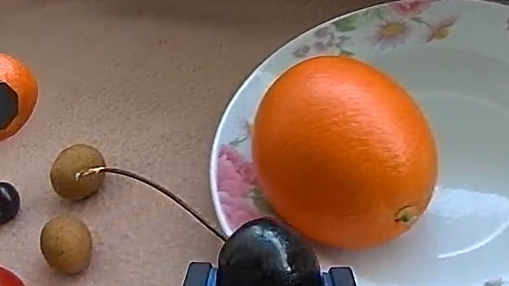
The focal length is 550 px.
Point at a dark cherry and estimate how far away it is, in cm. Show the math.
Pixel: (268, 265)
Edge pixels: (220, 254), (320, 275)
Size in pixels = √((320 − 220)² + (275 − 254)²) = 102 px
Actual size ≈ 2.3 cm
Distance = focal length × actual size / size in pixels = 550 × 2.3 / 102 = 12.4 cm
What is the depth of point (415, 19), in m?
0.267
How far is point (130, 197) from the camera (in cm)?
26.4
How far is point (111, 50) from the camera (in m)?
0.361
